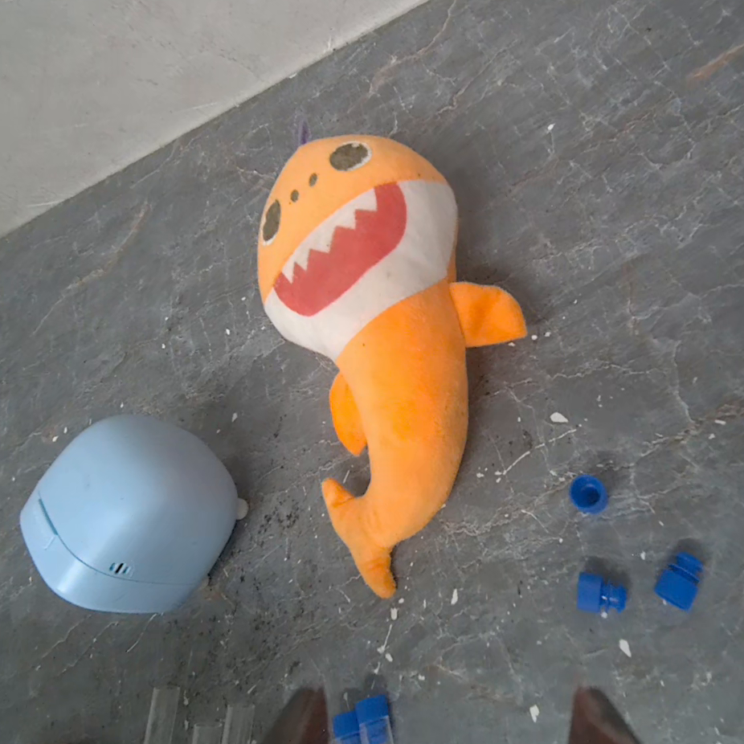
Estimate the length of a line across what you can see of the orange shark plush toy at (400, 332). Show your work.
True span ≈ 18.0 cm
Edges: (340, 137), (449, 492)
Apparent span = sqrt((449 - 340)^2 + (492 - 137)^2) = 371 px
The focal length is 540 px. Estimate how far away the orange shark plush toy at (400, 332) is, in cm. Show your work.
Distance = focal length * true span / apparent span = 540 * 18.0 / 371 = 26.2 cm
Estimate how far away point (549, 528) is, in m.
0.269
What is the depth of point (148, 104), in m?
0.527
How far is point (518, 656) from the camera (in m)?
0.258
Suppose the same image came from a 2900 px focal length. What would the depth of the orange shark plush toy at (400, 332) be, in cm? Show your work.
Distance = focal length * true span / apparent span = 2900 * 18.0 / 371 = 140.7 cm
